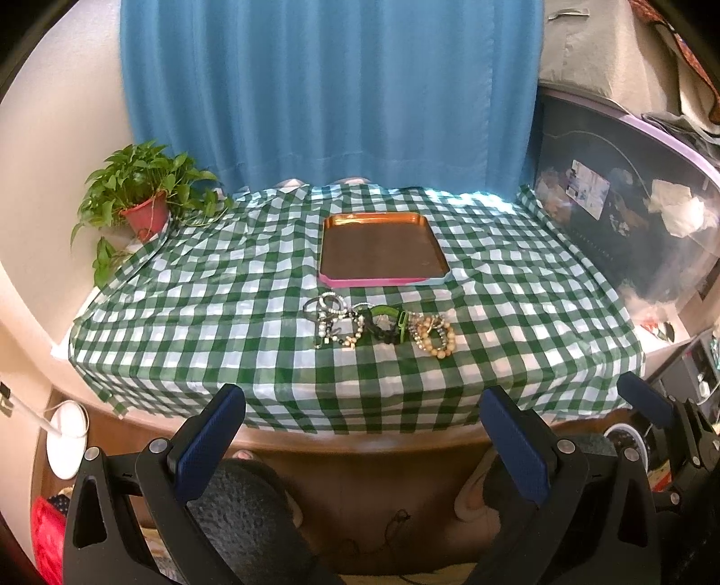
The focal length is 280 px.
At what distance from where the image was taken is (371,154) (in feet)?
2.448

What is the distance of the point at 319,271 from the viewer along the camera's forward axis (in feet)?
1.691

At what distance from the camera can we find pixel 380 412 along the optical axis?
15.93 inches

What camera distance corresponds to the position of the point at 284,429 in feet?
1.534

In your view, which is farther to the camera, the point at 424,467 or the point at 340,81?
the point at 424,467

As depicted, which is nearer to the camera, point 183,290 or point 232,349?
point 232,349

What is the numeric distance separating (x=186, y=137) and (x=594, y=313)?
1.196m

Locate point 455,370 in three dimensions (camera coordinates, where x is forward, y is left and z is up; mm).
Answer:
(387, -141, -98)

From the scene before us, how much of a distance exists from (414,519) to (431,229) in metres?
0.790

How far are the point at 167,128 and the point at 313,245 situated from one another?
0.640m

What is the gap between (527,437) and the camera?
0.274 ft

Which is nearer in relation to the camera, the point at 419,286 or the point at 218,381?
the point at 218,381

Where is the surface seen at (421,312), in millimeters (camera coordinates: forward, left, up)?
(471, -106, -13)

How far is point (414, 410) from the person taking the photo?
40.9cm

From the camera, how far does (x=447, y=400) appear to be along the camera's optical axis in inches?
15.40

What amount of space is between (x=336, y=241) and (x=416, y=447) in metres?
0.592

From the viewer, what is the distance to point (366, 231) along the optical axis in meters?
0.651

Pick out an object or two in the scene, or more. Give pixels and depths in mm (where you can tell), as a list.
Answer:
- red pot (144, 211): 541 mm
- green checked tablecloth (224, 315): 460 mm
- blue curtain (328, 90): 587 mm
- large clear storage bin (630, 216)
